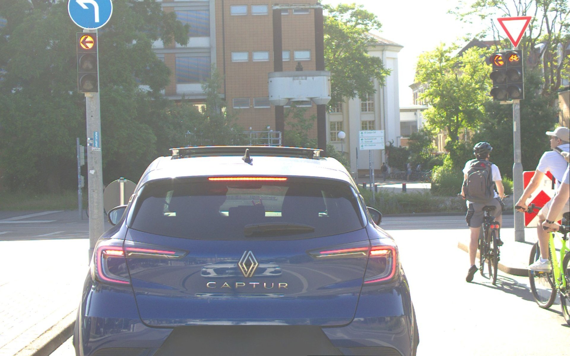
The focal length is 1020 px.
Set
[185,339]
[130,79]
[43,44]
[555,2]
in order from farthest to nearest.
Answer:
[555,2], [130,79], [43,44], [185,339]

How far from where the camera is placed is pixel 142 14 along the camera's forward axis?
55337 mm

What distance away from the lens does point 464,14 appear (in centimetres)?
6808

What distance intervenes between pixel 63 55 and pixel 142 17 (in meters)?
5.93

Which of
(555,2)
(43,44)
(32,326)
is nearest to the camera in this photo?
(32,326)

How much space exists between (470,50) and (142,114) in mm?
26048

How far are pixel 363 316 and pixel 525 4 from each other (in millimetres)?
67617

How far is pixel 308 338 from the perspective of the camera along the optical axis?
4.89 metres

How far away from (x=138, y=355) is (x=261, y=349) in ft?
1.94

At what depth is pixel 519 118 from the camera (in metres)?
38.7

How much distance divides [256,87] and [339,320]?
75.0m

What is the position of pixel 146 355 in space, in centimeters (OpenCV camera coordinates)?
(-65, 86, 484)

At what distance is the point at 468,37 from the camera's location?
6995 centimetres

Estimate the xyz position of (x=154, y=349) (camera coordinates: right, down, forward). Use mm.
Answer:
(-610, 824, 4831)

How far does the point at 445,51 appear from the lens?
259 ft

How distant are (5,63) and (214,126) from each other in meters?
25.7

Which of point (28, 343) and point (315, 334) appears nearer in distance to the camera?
point (315, 334)

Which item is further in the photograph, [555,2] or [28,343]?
[555,2]

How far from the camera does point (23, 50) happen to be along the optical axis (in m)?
51.4

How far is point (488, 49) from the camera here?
240 ft

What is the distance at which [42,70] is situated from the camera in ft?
166

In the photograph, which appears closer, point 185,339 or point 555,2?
point 185,339

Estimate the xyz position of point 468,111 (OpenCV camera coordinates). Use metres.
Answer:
(13.84, -4.65, 76.17)
